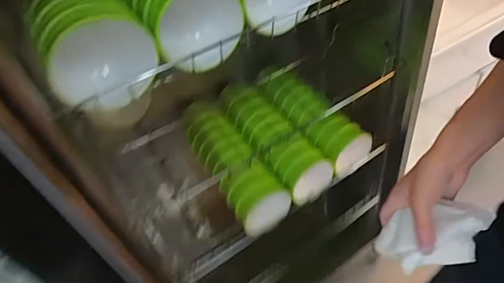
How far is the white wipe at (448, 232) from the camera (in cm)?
43.1
